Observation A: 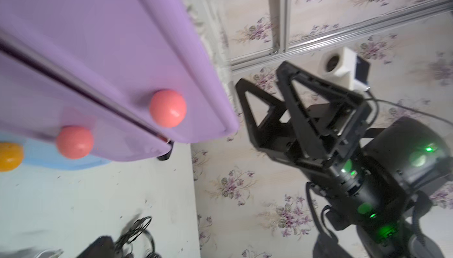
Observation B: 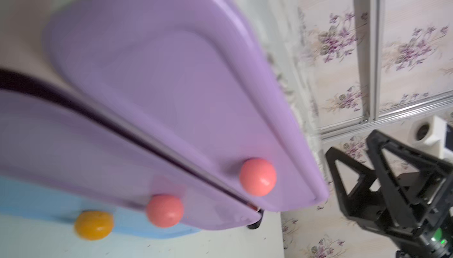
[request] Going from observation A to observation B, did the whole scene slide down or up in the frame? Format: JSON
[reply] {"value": "down"}
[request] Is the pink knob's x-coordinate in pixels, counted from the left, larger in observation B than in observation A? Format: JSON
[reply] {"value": "yes"}
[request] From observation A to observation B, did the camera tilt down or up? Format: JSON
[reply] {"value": "up"}
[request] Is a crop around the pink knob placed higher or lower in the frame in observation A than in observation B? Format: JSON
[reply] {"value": "higher"}
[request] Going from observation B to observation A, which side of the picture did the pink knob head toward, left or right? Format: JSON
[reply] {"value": "left"}
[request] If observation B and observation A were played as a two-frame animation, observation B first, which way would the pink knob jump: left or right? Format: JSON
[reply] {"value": "left"}
